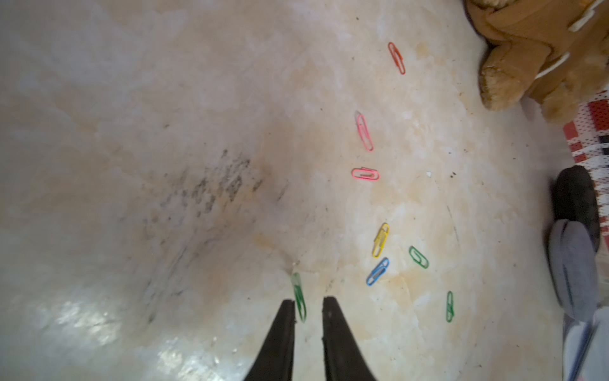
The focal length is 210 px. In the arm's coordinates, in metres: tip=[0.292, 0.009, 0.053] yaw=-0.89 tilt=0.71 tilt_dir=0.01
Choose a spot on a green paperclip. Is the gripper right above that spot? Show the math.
Green paperclip: at (297, 283)
Where the gripper would land: (274, 279)
Gap right in the image ≈ 0.015 m
Gap up in the image ≈ -0.005 m
Image right, in the arm's axes = (cos(yaw), sin(yaw)) = (cos(-0.89), sin(-0.89)) = (0.629, -0.777)
Image up, in the arm's axes = (-sin(yaw), cos(yaw)) = (0.777, 0.629)
Move = gap right * image right + gap up * image up = 0.015 * (0.629, -0.777) + (-0.005) * (0.777, 0.629) = (0.006, -0.015) m
Goal = tip + move = (0.292, 0.009) + (0.006, -0.015) = (0.298, -0.006) m
Distance to move = sqrt(0.006^2 + (-0.015)^2) = 0.016 m
Lined up (within 0.02 m)? 0.016 < 0.02, so yes
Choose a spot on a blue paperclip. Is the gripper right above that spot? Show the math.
Blue paperclip: at (379, 270)
Where the gripper would land: (274, 279)
Gap right in the image ≈ 0.088 m
Gap up in the image ≈ -0.007 m (measured in the arm's xy plane; from this camera angle, the point appears above the landing spot)
Image right, in the arm's axes = (cos(yaw), sin(yaw)) = (cos(-0.89), sin(-0.89)) = (0.629, -0.777)
Image up, in the arm's axes = (-sin(yaw), cos(yaw)) = (0.777, 0.629)
Move = gap right * image right + gap up * image up = 0.088 * (0.629, -0.777) + (-0.007) * (0.777, 0.629) = (0.050, -0.073) m
Goal = tip + move = (0.292, 0.009) + (0.050, -0.073) = (0.342, -0.064) m
Distance to move = sqrt(0.050^2 + (-0.073)^2) = 0.088 m
Lined up (within 0.02 m)? 0.088 >= 0.02, so no
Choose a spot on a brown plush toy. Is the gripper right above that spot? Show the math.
Brown plush toy: at (546, 61)
Where the gripper would land: (274, 279)
Gap right in the image ≈ 0.292 m
Gap up in the image ≈ 0.189 m
Image right, in the arm's axes = (cos(yaw), sin(yaw)) = (cos(-0.89), sin(-0.89)) = (0.629, -0.777)
Image up, in the arm's axes = (-sin(yaw), cos(yaw)) = (0.777, 0.629)
Move = gap right * image right + gap up * image up = 0.292 * (0.629, -0.777) + 0.189 * (0.777, 0.629) = (0.331, -0.108) m
Goal = tip + move = (0.292, 0.009) + (0.331, -0.108) = (0.623, -0.099) m
Distance to move = sqrt(0.331^2 + (-0.108)^2) = 0.348 m
Lined up (within 0.02 m)? 0.348 >= 0.02, so no
